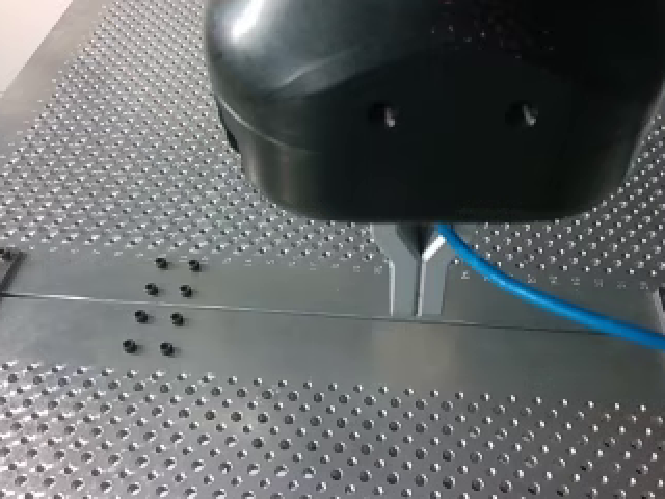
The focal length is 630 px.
<question>Am I right that the spot at pixel 52,109 is closer to the camera than the spot at pixel 335,362, or not?</question>
<answer>No</answer>
<question>does the camera sit more than 200 mm from the spot at pixel 445,400</question>
<answer>Yes</answer>
<question>the spot at pixel 156,231 vs the spot at pixel 21,84, which is further away</question>
<answer>It's the spot at pixel 21,84.</answer>
<question>Give the depth of the spot at pixel 52,96 relative to the camera. [millimetres]</question>
<answer>The camera is 765 mm from the spot at pixel 52,96.</answer>
